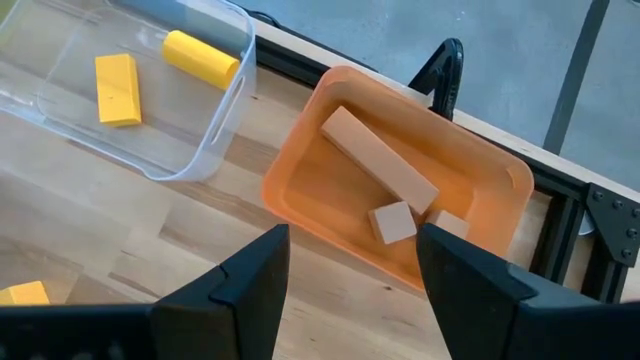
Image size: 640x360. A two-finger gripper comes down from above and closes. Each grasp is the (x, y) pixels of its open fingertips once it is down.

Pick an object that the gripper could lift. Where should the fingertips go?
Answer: [[95, 98], [153, 91]]

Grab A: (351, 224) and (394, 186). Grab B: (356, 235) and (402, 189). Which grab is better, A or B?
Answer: B

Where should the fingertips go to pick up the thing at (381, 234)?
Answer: [[361, 231], [413, 213]]

